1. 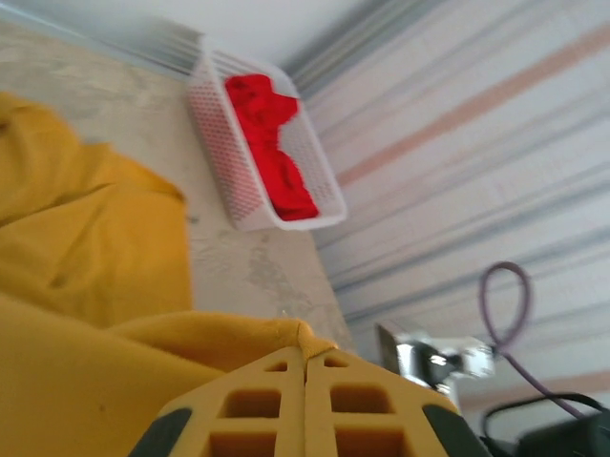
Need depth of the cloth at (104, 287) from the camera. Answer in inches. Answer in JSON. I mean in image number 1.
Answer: {"answer_in": 15.5}
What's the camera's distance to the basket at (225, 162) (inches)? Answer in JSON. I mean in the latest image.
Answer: {"answer_in": 23.6}
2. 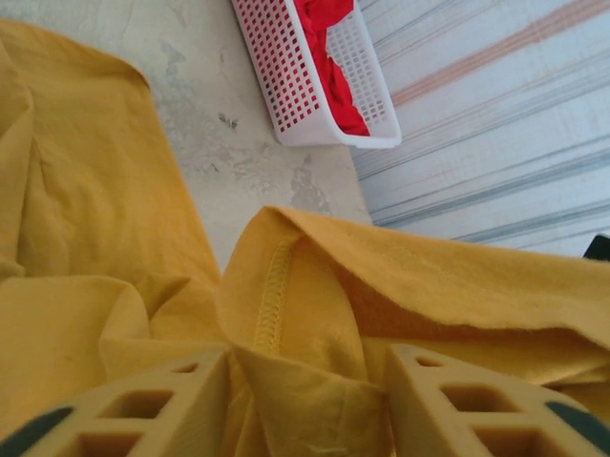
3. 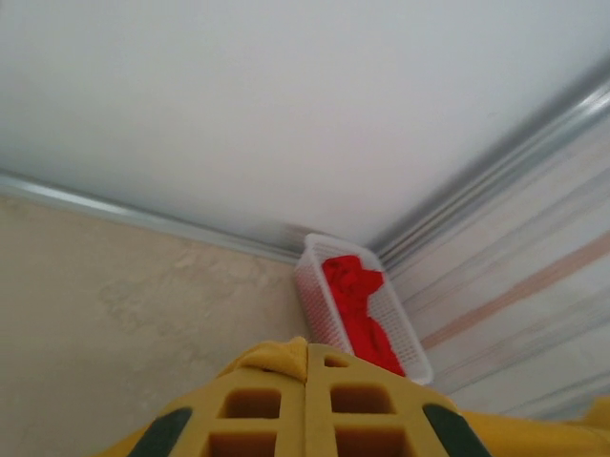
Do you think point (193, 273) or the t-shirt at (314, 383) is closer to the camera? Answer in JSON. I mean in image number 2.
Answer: {"answer": "t-shirt at (314, 383)"}
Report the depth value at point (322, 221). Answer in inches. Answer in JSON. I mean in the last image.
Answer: {"answer_in": 37.5}
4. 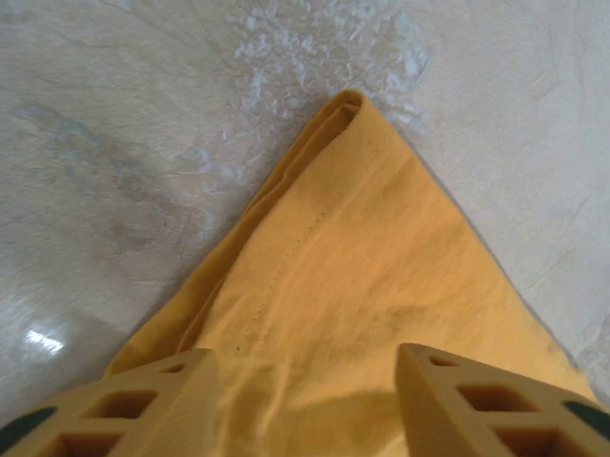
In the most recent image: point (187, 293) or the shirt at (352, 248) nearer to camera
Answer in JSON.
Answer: {"answer": "point (187, 293)"}
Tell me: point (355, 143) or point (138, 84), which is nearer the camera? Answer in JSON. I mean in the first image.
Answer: {"answer": "point (138, 84)"}
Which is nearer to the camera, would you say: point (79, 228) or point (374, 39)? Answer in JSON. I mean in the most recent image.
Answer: {"answer": "point (79, 228)"}
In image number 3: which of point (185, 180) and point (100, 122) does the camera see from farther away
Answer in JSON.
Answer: {"answer": "point (185, 180)"}
